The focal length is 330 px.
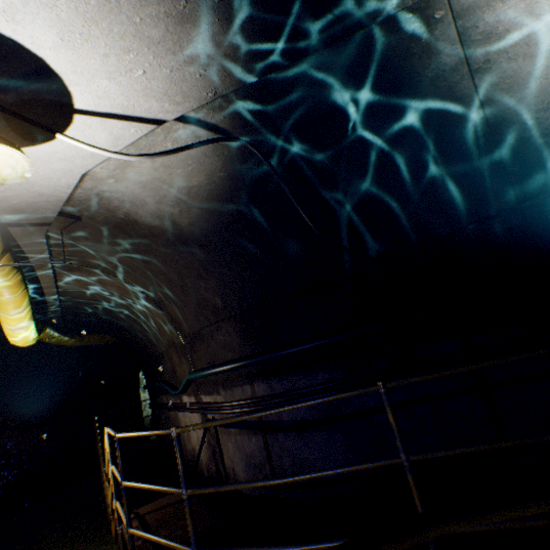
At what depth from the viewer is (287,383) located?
4.00 m

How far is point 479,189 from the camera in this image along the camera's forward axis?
334 centimetres

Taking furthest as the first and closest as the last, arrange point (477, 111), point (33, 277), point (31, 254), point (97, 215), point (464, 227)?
1. point (33, 277)
2. point (31, 254)
3. point (97, 215)
4. point (464, 227)
5. point (477, 111)

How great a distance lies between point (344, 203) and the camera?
3.62 m

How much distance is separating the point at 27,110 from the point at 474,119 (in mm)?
3780

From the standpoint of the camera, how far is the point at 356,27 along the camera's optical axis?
236 centimetres

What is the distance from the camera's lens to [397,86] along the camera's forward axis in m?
2.89

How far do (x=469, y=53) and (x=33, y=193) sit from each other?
4233 mm

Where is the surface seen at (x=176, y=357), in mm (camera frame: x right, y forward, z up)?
(-1893, 6408, -1593)

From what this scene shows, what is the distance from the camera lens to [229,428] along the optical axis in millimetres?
4634

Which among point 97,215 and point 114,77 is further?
point 97,215

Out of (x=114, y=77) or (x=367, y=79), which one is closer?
(x=114, y=77)

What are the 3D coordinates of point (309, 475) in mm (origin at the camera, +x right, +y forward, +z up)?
(265, 2506, -1507)

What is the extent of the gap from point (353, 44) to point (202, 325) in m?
3.79

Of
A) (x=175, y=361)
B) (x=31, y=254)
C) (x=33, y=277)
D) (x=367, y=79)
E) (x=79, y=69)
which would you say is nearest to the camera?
(x=79, y=69)

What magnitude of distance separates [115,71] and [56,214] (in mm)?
2169

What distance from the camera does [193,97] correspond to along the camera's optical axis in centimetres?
262

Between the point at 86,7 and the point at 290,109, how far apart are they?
5.52ft

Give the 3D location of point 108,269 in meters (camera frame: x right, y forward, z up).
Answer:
(-2.71, 5.37, 0.09)

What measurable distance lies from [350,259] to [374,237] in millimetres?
366

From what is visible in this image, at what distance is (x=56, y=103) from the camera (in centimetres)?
237

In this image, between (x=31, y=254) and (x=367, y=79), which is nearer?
(x=367, y=79)

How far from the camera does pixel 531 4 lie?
95.4 inches
